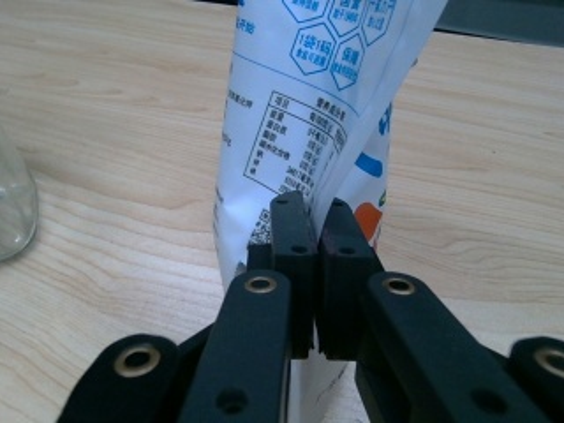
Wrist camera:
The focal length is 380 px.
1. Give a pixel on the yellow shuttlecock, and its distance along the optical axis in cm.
I can't see the yellow shuttlecock here.
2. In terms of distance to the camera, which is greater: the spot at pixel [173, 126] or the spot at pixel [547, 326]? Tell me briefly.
The more distant is the spot at pixel [173, 126].
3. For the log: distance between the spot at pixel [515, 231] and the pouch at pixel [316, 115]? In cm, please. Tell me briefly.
I get 16 centimetres.
